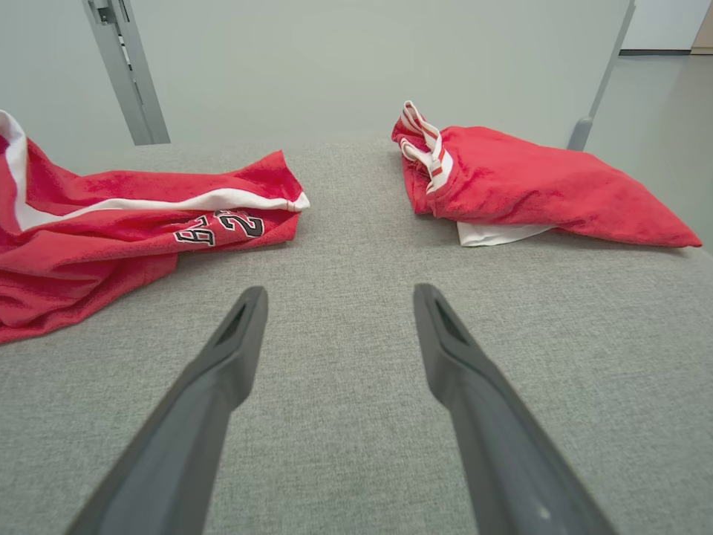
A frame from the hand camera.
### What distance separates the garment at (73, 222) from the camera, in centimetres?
It's 20.4 centimetres away.

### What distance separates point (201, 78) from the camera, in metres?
The camera is 0.673 metres from point (201, 78).

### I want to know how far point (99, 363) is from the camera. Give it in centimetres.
Close to 18.3 centimetres.

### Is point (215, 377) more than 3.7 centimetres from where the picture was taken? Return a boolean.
True

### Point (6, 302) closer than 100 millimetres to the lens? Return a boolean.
False

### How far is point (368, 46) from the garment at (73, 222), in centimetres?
It comes to 67.0 centimetres.

